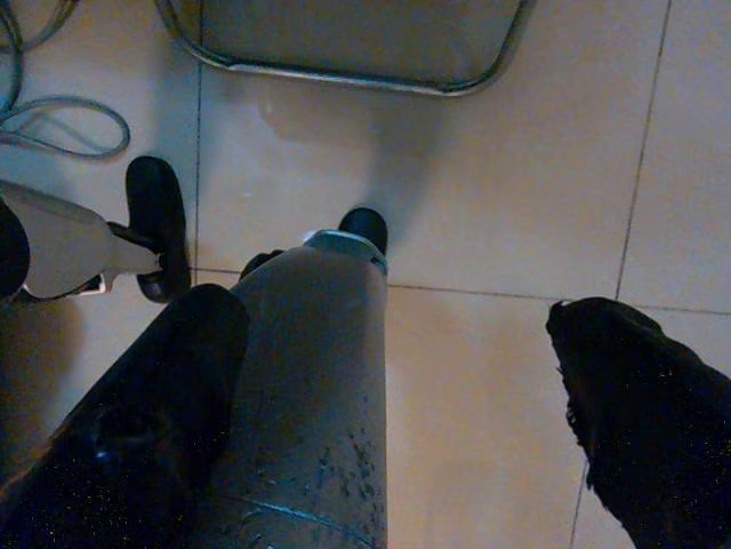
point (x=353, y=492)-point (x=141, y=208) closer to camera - point (x=353, y=492)
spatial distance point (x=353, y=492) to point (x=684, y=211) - 63 cm
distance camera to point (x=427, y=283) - 59 cm
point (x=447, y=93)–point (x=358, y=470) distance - 50 cm
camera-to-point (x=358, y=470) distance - 11 cm
